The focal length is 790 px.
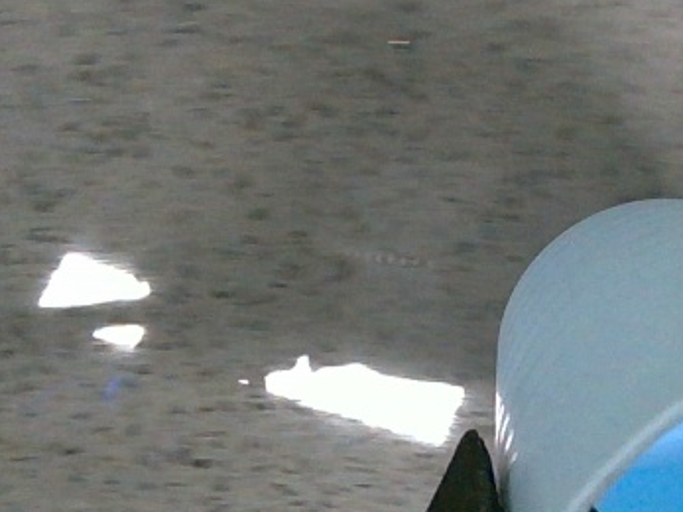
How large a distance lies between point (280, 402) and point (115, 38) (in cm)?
7.6

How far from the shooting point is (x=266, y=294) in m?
0.159

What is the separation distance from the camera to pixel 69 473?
15.7 centimetres

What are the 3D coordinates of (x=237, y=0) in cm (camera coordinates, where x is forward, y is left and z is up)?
(15.0, 1.9, 4.6)

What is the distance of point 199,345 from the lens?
15.8 cm

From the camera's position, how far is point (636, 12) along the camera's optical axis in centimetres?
16.4

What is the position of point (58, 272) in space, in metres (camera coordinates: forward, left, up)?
(0.152, 0.052, -0.003)

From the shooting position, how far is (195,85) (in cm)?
15.1

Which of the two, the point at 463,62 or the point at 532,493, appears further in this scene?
the point at 463,62

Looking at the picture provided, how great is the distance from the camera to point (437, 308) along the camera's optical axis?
16.5cm

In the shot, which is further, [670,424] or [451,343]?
[451,343]

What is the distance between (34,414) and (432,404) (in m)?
0.080

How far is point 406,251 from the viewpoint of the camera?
0.162 metres

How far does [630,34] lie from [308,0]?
2.68 inches

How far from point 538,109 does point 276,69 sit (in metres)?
0.054

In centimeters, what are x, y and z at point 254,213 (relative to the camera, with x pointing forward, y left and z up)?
(15.6, 1.6, 0.8)

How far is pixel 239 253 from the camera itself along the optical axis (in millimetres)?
157

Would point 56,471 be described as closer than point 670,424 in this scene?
No

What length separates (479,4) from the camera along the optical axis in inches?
6.22

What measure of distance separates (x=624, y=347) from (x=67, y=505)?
0.120 metres

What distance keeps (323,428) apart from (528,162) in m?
0.071
